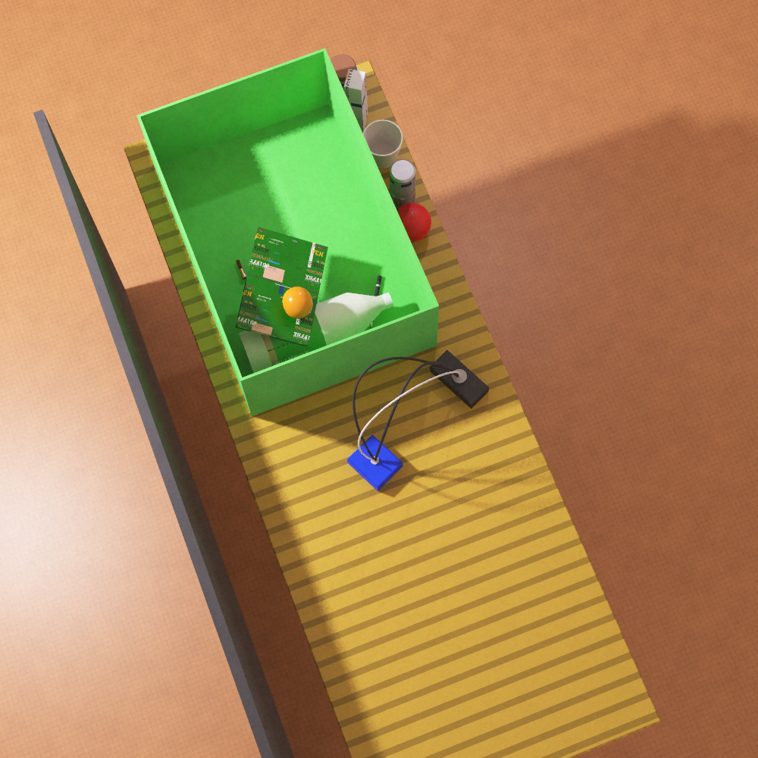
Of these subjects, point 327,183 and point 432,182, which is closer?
point 327,183

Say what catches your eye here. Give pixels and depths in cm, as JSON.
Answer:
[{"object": "book", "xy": [274, 279], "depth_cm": 302.6}, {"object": "cup", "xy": [383, 142], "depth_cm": 324.9}]

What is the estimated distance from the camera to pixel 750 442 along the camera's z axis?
377.9 centimetres

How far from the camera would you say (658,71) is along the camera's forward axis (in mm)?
4115

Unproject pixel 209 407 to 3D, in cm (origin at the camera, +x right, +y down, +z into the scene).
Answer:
(-42.3, 7.1, 383.1)

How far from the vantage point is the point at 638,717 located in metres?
2.866

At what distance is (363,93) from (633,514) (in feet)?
4.147

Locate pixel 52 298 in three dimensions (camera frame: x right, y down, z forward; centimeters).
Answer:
(-83.6, -20.7, 393.3)

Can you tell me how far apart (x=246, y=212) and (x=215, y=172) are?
116mm

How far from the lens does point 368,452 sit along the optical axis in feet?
9.874

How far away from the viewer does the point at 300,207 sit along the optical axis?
321.1cm

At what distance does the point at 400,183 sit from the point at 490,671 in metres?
0.979

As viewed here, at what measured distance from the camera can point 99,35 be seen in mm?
4179

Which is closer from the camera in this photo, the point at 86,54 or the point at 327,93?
the point at 327,93

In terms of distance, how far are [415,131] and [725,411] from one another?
1092 millimetres

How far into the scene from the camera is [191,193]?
3225mm

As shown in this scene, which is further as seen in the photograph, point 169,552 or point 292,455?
point 169,552

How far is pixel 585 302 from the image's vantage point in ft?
12.813
